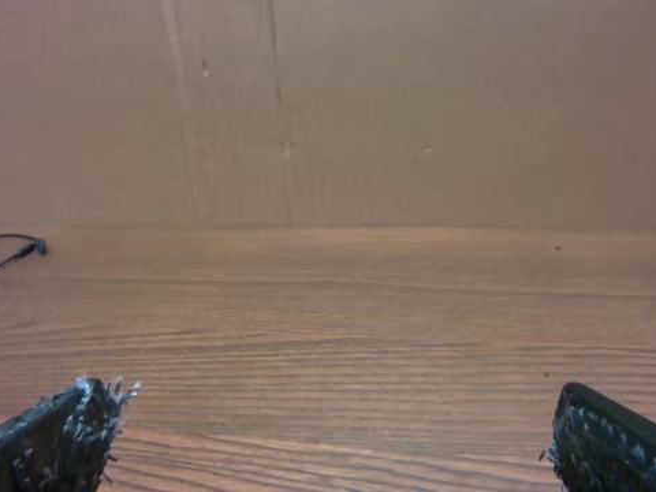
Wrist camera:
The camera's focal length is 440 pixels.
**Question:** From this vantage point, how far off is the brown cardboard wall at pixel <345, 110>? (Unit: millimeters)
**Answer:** 579 mm

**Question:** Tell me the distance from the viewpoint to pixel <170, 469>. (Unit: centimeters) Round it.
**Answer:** 30 cm

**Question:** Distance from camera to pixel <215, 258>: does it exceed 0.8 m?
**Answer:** no

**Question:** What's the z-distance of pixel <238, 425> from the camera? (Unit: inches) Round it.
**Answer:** 13 in

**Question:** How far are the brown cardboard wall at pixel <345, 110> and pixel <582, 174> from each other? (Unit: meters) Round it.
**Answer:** 0.32 m

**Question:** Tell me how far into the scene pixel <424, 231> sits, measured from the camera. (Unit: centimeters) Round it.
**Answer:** 61 cm

